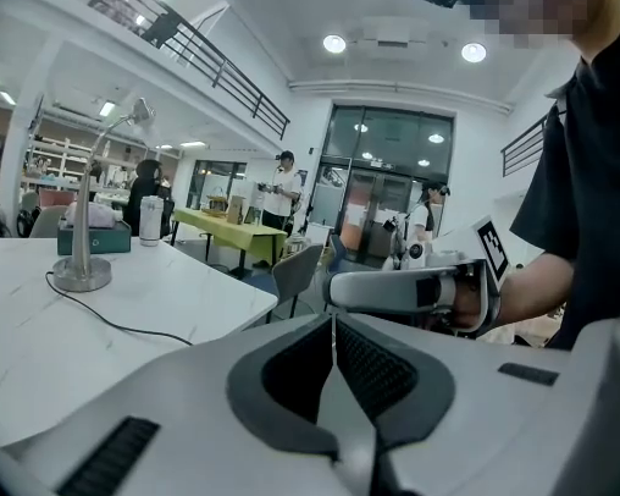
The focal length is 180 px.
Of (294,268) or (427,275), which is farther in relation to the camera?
(294,268)

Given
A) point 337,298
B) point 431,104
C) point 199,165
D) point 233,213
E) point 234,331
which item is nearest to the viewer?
point 337,298

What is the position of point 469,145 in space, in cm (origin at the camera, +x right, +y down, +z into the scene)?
(388.7, -243.7, 314.1)

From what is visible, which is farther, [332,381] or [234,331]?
[332,381]

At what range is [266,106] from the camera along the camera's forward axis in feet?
12.936

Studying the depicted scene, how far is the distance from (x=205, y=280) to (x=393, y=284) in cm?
53.2

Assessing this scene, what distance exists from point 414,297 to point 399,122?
561.8 centimetres

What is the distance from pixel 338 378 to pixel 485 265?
4.381ft

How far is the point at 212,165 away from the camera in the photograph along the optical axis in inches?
230.65

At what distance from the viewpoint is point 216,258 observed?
2.689 metres

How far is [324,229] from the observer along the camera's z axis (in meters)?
4.738

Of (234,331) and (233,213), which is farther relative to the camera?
(233,213)

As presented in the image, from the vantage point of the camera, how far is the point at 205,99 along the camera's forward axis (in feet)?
7.990

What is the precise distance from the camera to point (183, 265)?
556 millimetres

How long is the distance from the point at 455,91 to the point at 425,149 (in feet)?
5.866

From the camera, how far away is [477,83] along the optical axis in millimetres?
2351

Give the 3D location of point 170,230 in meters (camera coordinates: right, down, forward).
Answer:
(-2.594, -0.264, 3.055)

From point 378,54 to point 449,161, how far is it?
3.252 m

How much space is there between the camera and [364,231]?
182.21 inches

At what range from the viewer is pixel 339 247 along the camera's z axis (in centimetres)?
202.5

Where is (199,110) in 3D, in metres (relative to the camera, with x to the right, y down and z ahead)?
(-2.009, -2.310, 2.504)

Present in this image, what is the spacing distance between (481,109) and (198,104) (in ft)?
21.326

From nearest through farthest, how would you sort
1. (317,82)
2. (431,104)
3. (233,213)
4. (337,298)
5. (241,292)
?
1. (337,298)
2. (241,292)
3. (233,213)
4. (431,104)
5. (317,82)
